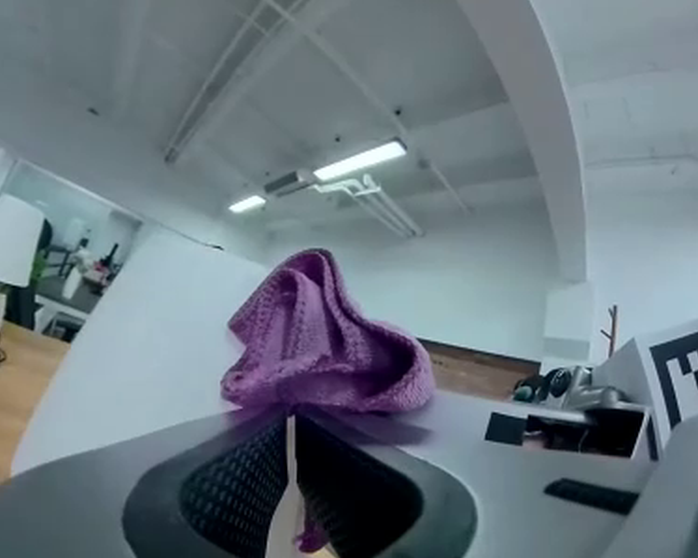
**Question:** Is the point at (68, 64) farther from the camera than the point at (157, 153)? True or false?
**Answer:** False

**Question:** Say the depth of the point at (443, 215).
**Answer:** Approximately 12.7 ft

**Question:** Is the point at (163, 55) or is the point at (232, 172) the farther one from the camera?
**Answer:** The point at (232, 172)

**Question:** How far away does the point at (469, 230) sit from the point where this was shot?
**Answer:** Approximately 11.7 ft

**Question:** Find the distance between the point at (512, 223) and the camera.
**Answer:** Approximately 10.6 ft

